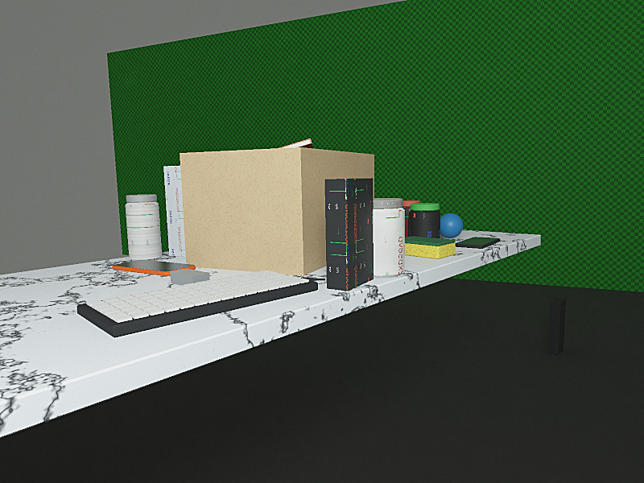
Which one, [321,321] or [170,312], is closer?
[170,312]

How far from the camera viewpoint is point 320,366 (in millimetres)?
2432

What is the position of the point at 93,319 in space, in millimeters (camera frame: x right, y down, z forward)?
(-271, 93, 567)

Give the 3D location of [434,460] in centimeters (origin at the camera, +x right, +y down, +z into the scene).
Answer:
(38.0, 74.2, 161.6)

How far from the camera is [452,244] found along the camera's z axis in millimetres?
1002

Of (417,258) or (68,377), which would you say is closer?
(68,377)

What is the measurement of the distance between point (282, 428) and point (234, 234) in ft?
3.96

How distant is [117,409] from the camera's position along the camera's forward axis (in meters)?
2.02

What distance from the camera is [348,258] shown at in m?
0.71

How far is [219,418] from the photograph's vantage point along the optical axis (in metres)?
1.93

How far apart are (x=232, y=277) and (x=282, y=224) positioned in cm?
14.2

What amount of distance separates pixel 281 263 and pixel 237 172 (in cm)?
18.2

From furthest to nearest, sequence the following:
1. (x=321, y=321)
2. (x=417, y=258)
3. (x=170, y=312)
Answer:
(x=417, y=258) → (x=321, y=321) → (x=170, y=312)

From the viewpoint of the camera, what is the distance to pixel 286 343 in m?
2.78

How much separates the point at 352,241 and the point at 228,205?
0.28 meters

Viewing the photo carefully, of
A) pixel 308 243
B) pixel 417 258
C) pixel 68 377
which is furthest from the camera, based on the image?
pixel 417 258

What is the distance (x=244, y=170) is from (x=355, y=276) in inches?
11.42

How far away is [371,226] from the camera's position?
2.536 feet

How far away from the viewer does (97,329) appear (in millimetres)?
555

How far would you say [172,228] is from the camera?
3.484 ft

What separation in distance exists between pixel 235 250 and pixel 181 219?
8.92 inches

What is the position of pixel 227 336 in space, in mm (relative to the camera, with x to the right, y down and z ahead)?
(-106, 106, 538)
